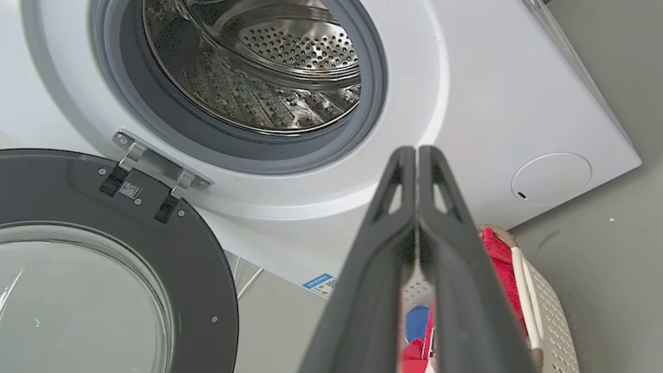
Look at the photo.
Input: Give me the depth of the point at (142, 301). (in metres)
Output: 0.599 metres
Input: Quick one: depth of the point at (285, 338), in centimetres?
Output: 109.0 centimetres
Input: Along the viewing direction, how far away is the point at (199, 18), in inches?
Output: 34.9 inches
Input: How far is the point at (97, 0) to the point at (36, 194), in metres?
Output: 0.238 metres
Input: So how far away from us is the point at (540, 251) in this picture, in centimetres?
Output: 63.2 centimetres
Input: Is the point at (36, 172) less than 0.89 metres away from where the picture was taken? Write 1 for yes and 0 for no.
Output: 1
